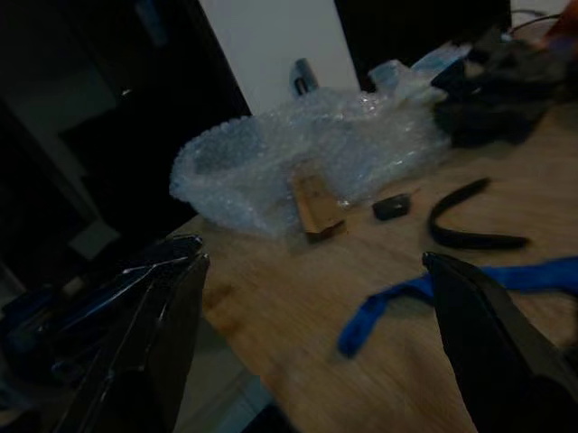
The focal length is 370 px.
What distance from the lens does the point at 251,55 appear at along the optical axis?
0.838m

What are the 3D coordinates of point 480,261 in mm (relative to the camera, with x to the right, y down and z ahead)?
(123, 33, 234)

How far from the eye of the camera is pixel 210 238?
0.410m

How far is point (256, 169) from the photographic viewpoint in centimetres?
37.6

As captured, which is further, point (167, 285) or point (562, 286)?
point (562, 286)

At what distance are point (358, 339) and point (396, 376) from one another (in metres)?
0.032

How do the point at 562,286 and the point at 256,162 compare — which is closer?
the point at 562,286

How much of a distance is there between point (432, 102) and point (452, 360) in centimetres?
31.6

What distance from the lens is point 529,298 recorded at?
0.199 m

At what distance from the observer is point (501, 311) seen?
0.075 metres

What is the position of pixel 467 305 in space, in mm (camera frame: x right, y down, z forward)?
(41, 22, 84)

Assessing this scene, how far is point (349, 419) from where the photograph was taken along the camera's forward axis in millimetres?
186

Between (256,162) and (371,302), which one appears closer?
(371,302)

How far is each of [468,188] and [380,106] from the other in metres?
0.121

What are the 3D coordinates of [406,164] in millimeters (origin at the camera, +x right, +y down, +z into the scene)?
(112, -43, 346)

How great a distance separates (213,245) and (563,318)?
30.3 cm

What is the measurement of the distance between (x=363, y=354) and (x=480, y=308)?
14.8 cm

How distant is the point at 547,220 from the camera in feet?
0.790

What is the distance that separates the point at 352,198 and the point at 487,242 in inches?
5.04

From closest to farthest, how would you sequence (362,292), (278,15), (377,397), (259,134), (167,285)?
1. (167,285)
2. (377,397)
3. (362,292)
4. (259,134)
5. (278,15)

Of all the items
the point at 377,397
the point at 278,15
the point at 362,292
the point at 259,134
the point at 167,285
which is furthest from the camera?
the point at 278,15

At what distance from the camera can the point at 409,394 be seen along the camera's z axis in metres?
0.183

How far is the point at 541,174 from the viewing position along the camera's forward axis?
11.10 inches
